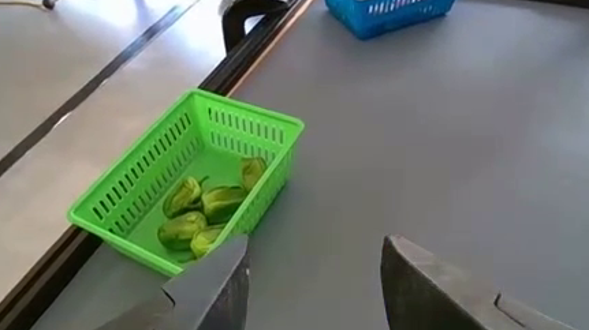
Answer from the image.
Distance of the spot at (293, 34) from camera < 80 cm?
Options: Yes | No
Yes
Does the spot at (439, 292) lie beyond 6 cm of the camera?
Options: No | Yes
Yes
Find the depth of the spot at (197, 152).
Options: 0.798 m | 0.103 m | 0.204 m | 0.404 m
0.404 m
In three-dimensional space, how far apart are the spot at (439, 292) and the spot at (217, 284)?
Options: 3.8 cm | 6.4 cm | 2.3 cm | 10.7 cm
3.8 cm
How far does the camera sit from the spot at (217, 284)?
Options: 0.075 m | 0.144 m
0.075 m
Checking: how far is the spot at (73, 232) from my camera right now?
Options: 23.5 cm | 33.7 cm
33.7 cm
